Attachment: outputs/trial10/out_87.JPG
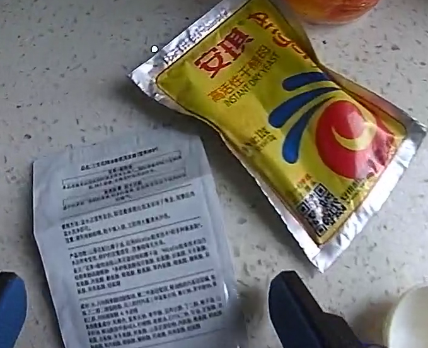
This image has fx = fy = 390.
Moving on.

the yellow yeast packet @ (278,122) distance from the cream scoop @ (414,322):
8.6 centimeters
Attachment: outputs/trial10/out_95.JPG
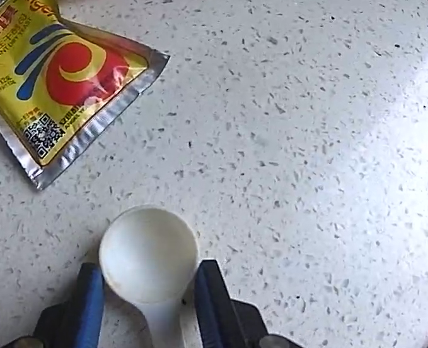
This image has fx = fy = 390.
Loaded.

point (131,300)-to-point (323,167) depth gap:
2.9 centimeters
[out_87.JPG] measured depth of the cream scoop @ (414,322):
11.4 centimeters
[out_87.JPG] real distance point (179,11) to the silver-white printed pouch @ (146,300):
11.7 centimeters
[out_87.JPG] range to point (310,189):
12.5 centimeters
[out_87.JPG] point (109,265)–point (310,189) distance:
7.2 centimeters
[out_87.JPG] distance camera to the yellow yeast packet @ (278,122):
13.0 centimeters
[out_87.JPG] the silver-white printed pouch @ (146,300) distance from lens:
11.9 centimeters
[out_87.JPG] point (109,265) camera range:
12.2 centimeters
